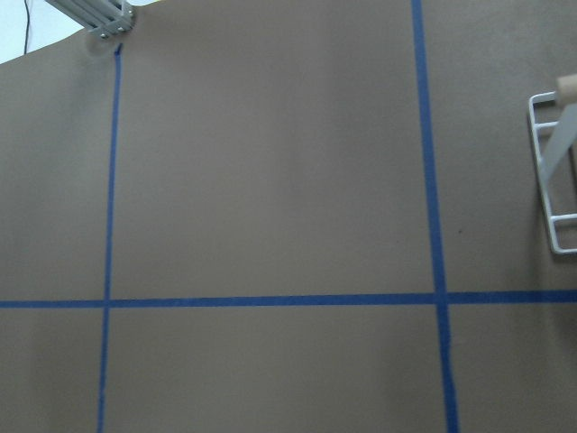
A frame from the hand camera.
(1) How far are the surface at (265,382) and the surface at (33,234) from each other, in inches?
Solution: 16 inches
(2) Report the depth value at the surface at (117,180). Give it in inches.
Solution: 21 inches
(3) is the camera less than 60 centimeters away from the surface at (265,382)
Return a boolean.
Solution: true
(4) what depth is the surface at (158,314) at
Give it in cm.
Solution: 48 centimeters
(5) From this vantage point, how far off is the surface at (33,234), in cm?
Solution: 60 centimeters
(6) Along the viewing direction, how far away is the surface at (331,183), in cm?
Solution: 42 centimeters
